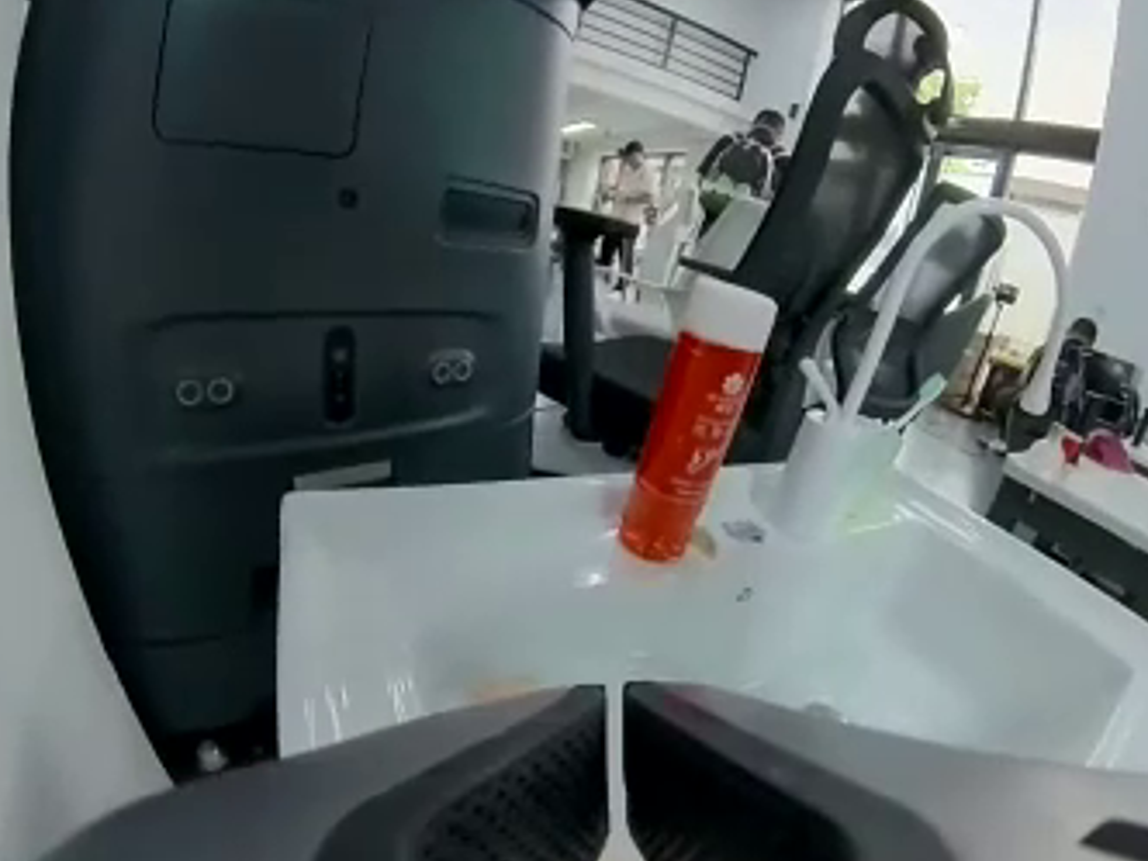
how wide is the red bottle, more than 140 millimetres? nope
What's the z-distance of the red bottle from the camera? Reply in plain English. Approximately 350 millimetres.
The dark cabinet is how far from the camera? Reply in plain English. About 368 millimetres.
